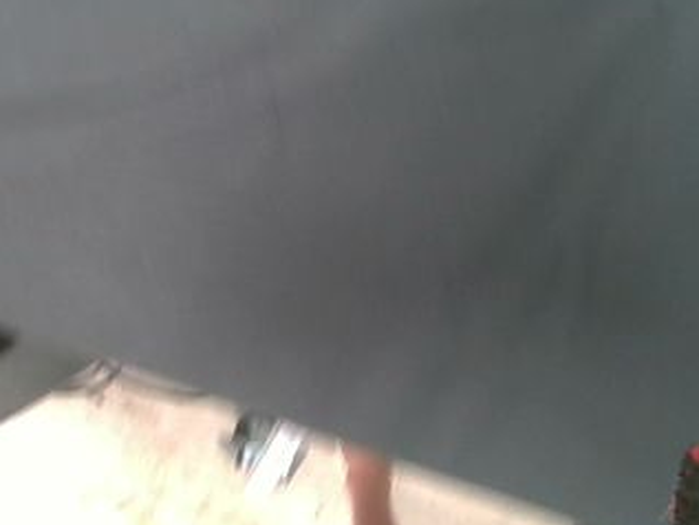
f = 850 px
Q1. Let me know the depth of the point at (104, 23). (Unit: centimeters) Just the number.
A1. 19.1

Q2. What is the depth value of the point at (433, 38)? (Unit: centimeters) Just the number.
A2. 19.8

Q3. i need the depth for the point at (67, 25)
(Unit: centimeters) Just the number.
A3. 19.1

